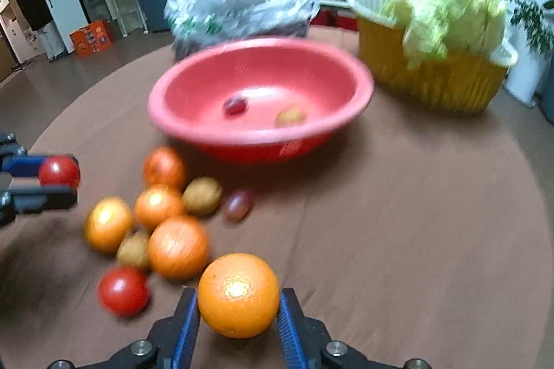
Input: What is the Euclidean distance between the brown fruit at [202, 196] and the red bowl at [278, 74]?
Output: About 189 millimetres apart.
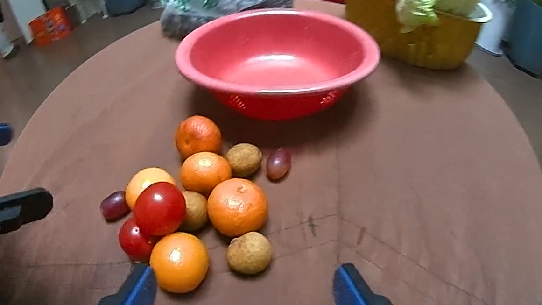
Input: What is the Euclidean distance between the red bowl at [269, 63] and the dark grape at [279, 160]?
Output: About 167 millimetres apart.
